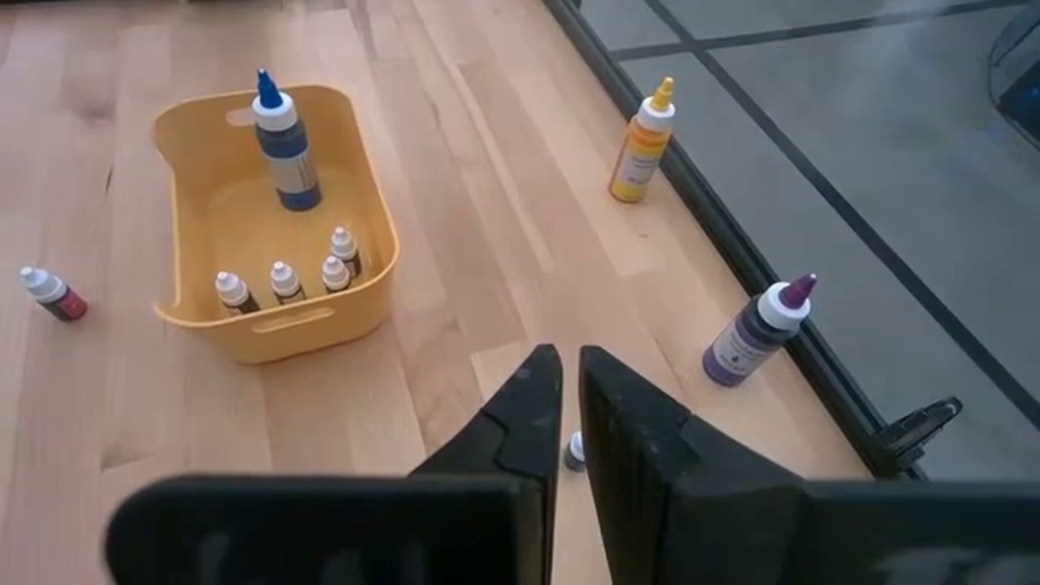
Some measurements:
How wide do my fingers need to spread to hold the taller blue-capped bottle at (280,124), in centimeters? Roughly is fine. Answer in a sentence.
The estimated width of the taller blue-capped bottle at (280,124) is 3 cm.
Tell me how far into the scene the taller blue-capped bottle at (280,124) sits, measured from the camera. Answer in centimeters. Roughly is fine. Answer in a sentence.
The camera is separated from the taller blue-capped bottle at (280,124) by 37 cm.
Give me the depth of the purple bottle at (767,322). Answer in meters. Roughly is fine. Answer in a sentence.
The depth of the purple bottle at (767,322) is 0.33 m.
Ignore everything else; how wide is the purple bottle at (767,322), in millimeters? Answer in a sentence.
The real-world width of the purple bottle at (767,322) is close to 34 mm.
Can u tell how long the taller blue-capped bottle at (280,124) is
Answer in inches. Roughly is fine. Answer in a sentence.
The maximum extent of the taller blue-capped bottle at (280,124) is roughly 4 in.
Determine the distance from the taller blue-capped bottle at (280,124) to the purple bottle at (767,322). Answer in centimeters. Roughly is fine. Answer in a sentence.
Between the taller blue-capped bottle at (280,124) and the purple bottle at (767,322), the distance is 36 cm.
